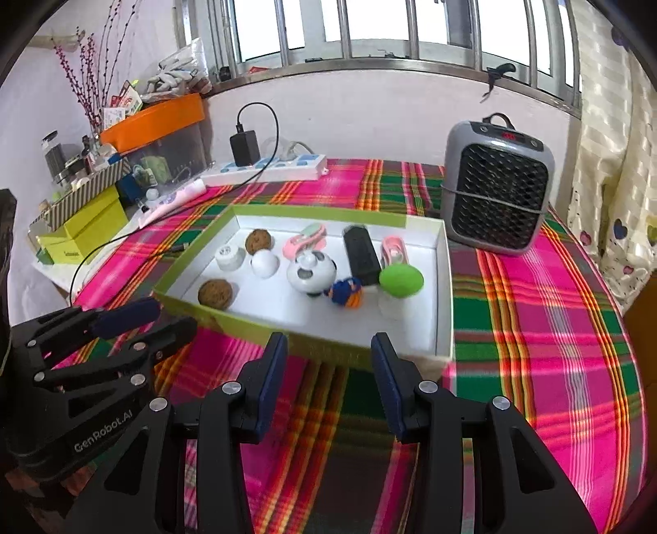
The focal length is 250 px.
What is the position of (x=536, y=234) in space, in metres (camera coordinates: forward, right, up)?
(0.192, 0.217, 0.042)

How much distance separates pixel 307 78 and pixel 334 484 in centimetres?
62.7

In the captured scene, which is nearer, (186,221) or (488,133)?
(488,133)

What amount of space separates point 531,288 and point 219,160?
28.63 inches

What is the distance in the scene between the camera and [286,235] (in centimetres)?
28.1

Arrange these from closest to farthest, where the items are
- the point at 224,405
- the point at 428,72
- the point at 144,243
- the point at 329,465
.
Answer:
1. the point at 224,405
2. the point at 329,465
3. the point at 144,243
4. the point at 428,72

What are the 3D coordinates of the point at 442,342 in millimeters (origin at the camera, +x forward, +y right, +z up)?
(153, 78, -45)

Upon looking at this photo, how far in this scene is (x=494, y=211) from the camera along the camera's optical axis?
0.200m

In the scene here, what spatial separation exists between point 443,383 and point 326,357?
82 mm

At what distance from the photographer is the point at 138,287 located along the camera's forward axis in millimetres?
247

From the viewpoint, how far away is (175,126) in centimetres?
40.6

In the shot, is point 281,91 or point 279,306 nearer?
point 279,306

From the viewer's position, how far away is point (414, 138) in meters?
0.459

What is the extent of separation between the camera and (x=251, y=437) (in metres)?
0.062

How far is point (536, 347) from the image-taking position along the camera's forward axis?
0.486 feet

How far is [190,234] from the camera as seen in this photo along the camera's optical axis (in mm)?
317

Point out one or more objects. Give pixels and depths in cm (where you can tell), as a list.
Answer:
- green-rimmed white box (304, 329)
- grey heater (497, 185): 18.4 cm

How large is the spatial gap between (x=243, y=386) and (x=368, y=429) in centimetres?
9.6
